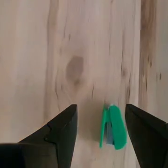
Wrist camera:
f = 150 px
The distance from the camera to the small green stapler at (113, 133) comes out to 0.14 meters.
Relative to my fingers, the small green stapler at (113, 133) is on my right.
